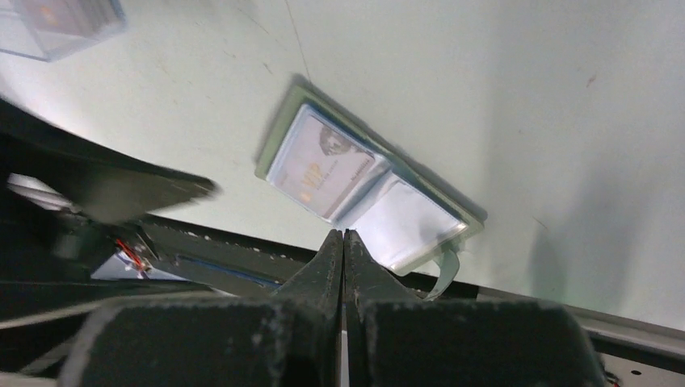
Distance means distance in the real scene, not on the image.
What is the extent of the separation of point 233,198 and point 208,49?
151mm

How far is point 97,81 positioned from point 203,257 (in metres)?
0.242

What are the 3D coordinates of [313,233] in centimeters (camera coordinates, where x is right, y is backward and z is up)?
(-3.0, -32.8, -3.6)

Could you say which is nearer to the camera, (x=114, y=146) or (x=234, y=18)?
(x=234, y=18)

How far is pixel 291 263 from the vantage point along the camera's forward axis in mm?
377

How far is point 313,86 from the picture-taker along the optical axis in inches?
8.81

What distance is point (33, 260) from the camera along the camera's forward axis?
0.165 meters

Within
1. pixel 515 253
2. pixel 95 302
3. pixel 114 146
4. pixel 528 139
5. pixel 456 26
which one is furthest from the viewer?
pixel 114 146

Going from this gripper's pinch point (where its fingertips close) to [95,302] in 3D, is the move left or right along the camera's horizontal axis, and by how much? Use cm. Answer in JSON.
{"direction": "left", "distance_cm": 9.8}

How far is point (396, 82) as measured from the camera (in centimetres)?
20.0

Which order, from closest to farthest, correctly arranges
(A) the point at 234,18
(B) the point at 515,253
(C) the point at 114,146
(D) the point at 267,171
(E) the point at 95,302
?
(E) the point at 95,302 → (A) the point at 234,18 → (B) the point at 515,253 → (D) the point at 267,171 → (C) the point at 114,146

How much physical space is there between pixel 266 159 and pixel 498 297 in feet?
0.723

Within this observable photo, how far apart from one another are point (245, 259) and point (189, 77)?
0.226 metres

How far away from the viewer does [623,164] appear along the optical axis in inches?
7.00

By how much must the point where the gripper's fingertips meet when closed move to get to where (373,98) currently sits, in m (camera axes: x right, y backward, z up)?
(0.018, -0.063, 0.076)

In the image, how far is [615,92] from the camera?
15.9cm

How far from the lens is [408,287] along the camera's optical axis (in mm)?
321

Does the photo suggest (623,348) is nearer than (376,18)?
No

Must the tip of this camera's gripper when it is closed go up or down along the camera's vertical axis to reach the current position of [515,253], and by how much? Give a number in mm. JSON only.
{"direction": "down", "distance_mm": 24}

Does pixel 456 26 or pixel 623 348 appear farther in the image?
pixel 623 348

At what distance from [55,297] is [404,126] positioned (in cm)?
18.9

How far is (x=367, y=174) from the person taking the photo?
24.4 cm

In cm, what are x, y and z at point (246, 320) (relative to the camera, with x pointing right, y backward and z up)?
(-0.9, -3.3, -1.2)

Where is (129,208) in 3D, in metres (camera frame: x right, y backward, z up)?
(-0.126, -0.202, -0.008)

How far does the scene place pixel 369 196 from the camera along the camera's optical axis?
25.5 centimetres

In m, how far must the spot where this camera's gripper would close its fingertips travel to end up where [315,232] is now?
0.180

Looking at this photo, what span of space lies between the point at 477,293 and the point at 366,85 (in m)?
0.195
